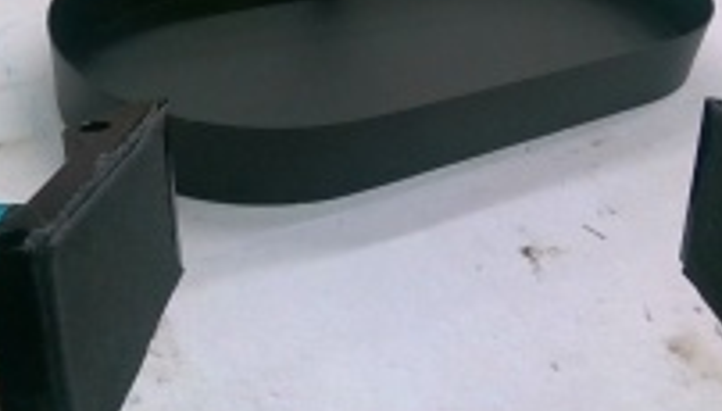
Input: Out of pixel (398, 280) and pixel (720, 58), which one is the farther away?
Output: pixel (720, 58)
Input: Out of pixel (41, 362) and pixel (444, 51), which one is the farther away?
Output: pixel (444, 51)
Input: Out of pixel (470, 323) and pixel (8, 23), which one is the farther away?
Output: pixel (8, 23)
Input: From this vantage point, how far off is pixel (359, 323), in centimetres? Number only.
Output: 21.6
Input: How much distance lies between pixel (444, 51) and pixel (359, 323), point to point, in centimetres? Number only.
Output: 16.5
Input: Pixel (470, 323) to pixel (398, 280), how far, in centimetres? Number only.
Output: 2.5
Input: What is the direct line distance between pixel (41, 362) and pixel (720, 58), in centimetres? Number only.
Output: 37.0
